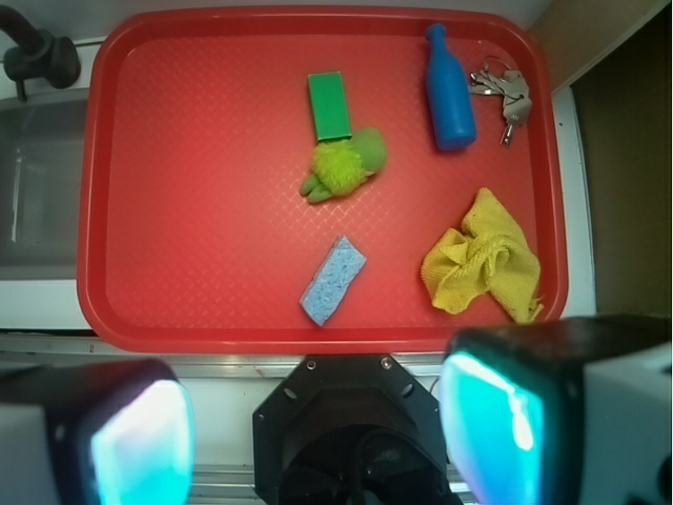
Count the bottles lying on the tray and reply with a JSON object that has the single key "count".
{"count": 1}

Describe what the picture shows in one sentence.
Seen from above between two gripper fingers, a red tray beside a grey sink holds a green block, a fuzzy green toy, a blue bottle, a bunch of keys, a light blue sponge and a crumpled yellow cloth.

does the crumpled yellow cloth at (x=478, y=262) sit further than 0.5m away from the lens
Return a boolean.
False

